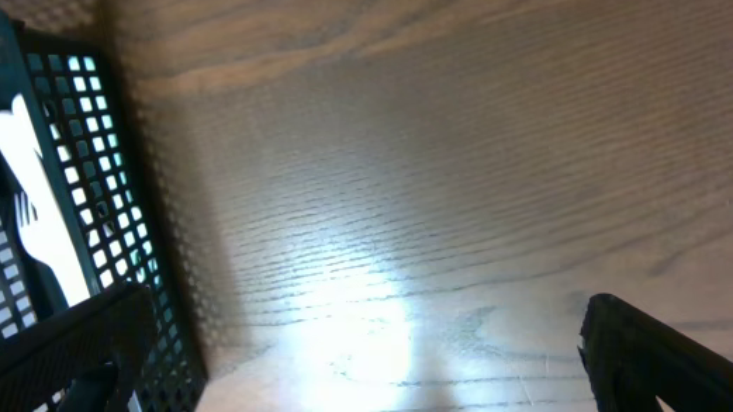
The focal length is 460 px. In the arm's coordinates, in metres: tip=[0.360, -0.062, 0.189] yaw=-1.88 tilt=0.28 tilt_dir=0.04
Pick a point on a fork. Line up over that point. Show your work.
Fork: at (48, 245)
Going straight down, the gripper lands at: (397, 159)
Offset right in the picture ~ -0.247 m
Offset up in the picture ~ -0.066 m
Picture right, in the arm's axes = (cos(yaw), sin(yaw)) = (cos(-1.88), sin(-1.88)) = (-0.304, -0.953)
Picture up, in the arm's axes = (-sin(yaw), cos(yaw)) = (0.953, -0.304)
Move = offset right * picture right + offset up * picture up = -0.247 * (-0.304, -0.953) + (-0.066) * (0.953, -0.304) = (0.012, 0.255) m
Target = tip + move = (0.360, -0.062) + (0.012, 0.255) = (0.372, 0.193) m
Length of the move = sqrt(0.012**2 + 0.255**2) = 0.255 m
Lined up before the move (within 0.02 m)? 0.255 >= 0.02, so no
